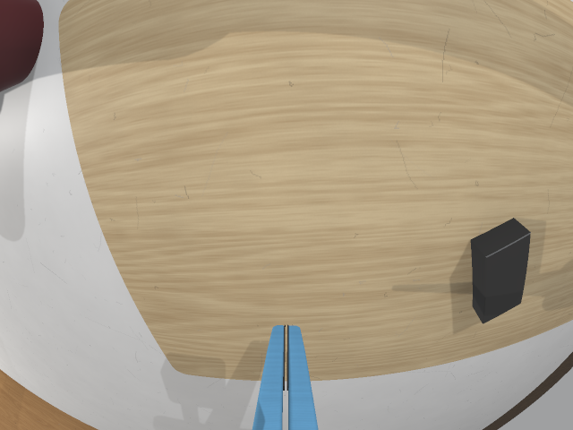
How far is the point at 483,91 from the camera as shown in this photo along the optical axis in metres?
0.106

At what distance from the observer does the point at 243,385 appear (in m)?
0.236

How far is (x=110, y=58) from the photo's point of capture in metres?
0.106

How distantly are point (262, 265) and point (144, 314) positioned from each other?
116 millimetres

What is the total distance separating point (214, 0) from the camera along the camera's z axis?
0.095 meters

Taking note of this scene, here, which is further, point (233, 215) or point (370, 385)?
point (370, 385)

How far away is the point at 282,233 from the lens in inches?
5.86

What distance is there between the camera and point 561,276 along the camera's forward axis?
162mm

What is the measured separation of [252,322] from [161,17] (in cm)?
19.5

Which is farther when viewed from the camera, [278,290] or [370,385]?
[370,385]

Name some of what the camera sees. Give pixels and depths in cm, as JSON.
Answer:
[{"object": "block", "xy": [499, 269], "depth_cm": 13.2}]

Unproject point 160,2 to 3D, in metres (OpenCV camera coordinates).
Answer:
(-0.060, -0.102, 0.094)

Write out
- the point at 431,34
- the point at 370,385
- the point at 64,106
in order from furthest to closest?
1. the point at 370,385
2. the point at 64,106
3. the point at 431,34

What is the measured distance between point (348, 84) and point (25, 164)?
0.739 ft

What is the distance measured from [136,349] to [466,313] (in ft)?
0.989

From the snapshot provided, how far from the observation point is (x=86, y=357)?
25.2 centimetres

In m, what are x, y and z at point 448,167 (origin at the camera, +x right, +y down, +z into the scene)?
(0.086, -0.025, 0.127)

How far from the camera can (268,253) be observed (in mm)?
156
